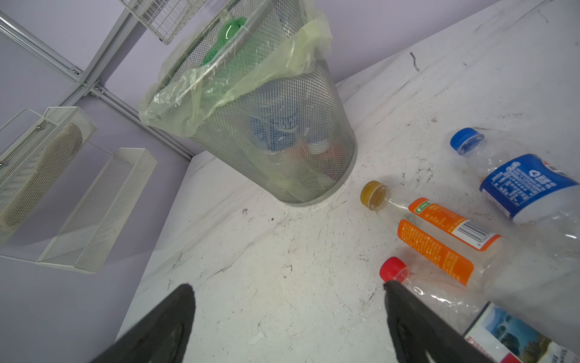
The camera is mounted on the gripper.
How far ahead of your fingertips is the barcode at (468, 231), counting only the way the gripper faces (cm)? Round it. 9 centimetres.
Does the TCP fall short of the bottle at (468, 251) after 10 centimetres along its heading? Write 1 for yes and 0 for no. 0
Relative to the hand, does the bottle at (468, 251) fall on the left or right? Right.
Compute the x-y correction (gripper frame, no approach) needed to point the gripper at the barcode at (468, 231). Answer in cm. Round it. 18 centimetres right and 5 centimetres down.
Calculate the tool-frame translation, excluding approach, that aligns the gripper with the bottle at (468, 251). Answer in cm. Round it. 17 centimetres right and 6 centimetres down.
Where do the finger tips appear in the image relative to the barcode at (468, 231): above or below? Below.
